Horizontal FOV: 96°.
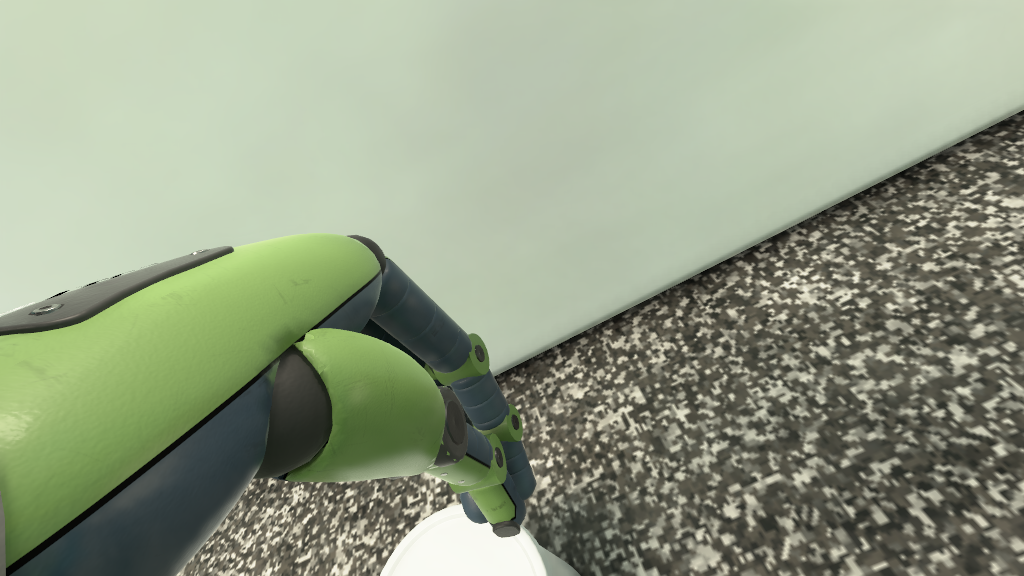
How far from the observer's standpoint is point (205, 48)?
0.204 metres

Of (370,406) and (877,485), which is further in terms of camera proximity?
(877,485)

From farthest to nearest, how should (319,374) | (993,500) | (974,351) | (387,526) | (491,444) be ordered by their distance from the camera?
(387,526), (974,351), (993,500), (491,444), (319,374)

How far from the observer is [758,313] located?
1.171 ft

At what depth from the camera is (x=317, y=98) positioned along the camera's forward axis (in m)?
0.228

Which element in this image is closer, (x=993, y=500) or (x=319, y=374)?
(x=319, y=374)

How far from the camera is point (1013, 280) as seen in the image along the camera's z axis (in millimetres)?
297

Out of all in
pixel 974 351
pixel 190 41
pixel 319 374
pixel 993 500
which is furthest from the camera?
pixel 974 351

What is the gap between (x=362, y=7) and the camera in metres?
0.208

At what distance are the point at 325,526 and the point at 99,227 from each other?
29.7cm

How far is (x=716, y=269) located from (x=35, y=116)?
0.439m

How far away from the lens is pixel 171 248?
0.854ft

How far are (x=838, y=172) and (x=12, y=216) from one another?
1.678 feet

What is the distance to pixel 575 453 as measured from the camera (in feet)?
1.148

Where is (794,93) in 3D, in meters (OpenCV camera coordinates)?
(0.179, -0.123, 0.292)

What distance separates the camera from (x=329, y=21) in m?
0.209

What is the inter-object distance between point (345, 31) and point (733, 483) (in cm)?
33.7

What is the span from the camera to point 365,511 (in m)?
0.398

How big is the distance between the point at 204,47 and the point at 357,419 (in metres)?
0.210

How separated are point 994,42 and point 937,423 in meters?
0.253

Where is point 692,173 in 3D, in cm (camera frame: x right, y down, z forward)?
(12.3, -7.8, 31.4)

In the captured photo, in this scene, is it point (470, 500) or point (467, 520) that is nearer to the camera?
point (470, 500)

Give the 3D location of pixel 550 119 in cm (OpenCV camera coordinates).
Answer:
(2.2, -9.7, 26.4)
